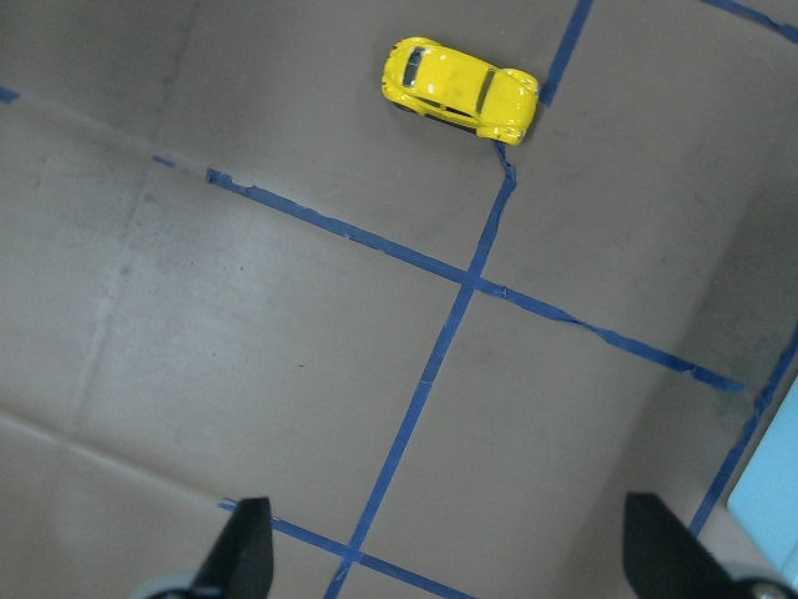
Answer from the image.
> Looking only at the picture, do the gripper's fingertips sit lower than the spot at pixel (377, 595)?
No.
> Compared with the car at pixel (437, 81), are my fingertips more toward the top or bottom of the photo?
The fingertips are closer to the bottom edge than the car at pixel (437, 81).
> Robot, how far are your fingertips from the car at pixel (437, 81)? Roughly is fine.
That's about 0.29 m.
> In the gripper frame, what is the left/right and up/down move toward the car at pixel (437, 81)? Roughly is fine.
Go 0.01 m to the right and 0.18 m up.
